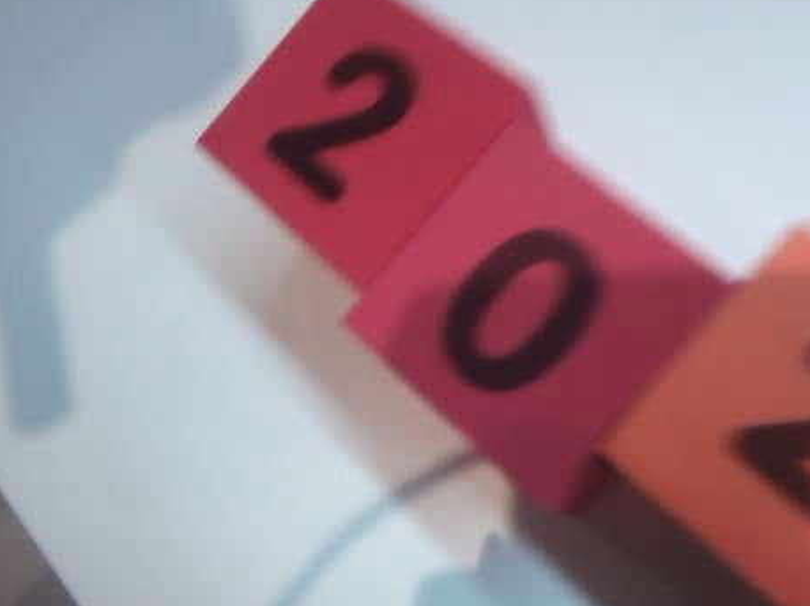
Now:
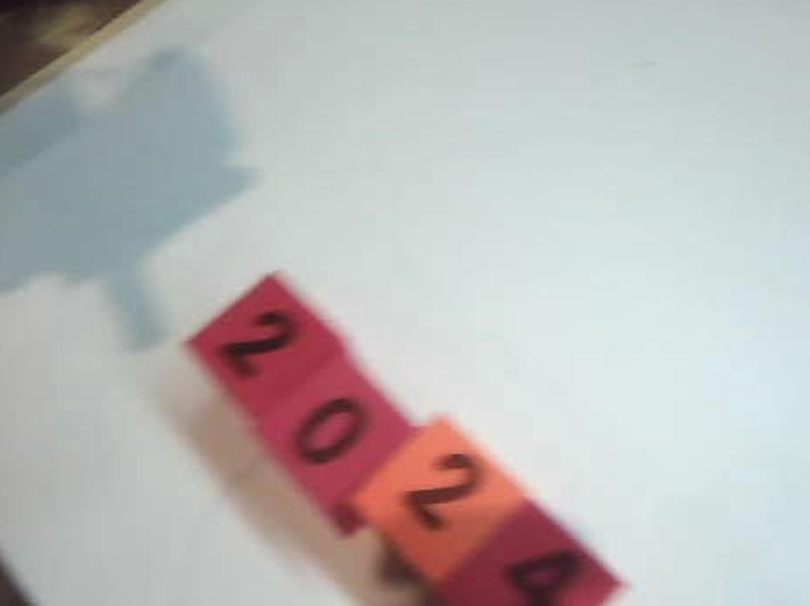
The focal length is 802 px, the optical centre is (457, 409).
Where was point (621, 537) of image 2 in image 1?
out of view
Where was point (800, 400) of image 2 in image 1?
out of view
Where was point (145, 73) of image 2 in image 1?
out of view
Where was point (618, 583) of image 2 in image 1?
out of view
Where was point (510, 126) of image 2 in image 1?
out of view
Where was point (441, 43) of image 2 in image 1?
out of view
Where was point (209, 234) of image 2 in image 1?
out of view
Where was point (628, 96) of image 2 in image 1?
out of view
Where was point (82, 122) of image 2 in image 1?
out of view
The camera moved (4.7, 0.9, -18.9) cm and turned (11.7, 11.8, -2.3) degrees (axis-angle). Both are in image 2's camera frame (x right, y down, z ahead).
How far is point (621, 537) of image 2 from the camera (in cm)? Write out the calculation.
Same point in image 1: out of view, so can't triangulate
Depth by eye ~ 35.0 cm
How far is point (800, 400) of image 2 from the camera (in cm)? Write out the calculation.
Same point in image 1: out of view, so can't triangulate
Depth by eye ~ 36.7 cm
